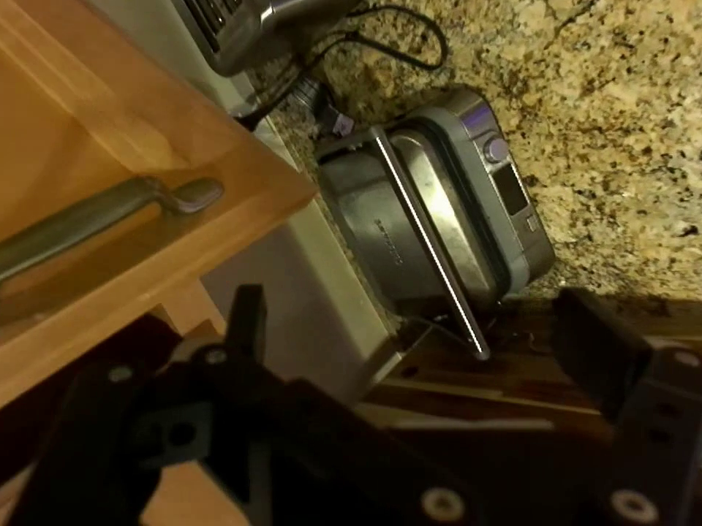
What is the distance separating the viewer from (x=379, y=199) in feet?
2.46

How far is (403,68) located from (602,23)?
0.28m

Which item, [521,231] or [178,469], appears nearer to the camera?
[178,469]

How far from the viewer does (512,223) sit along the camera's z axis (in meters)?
0.74

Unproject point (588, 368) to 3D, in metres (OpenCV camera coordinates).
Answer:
(0.062, 0.028, 0.145)

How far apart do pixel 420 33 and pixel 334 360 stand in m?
0.53

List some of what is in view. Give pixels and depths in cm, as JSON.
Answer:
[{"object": "long metal bar", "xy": [429, 243], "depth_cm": 66.8}, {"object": "granite tabletop", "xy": [659, 146], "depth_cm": 63.5}]

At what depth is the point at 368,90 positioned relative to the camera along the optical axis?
868mm

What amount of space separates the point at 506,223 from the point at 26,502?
2.367 feet

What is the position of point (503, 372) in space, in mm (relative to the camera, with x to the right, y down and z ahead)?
(212, 153, 769)

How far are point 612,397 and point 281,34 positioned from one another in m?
0.69

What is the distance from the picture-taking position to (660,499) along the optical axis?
0.07m

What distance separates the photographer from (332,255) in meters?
0.95

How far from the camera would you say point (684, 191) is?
0.64 metres

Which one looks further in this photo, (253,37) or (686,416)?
(253,37)

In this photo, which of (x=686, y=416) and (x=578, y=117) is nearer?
(x=686, y=416)

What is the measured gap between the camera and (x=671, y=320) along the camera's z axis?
71.1 centimetres

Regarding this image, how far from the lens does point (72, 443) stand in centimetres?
8.5
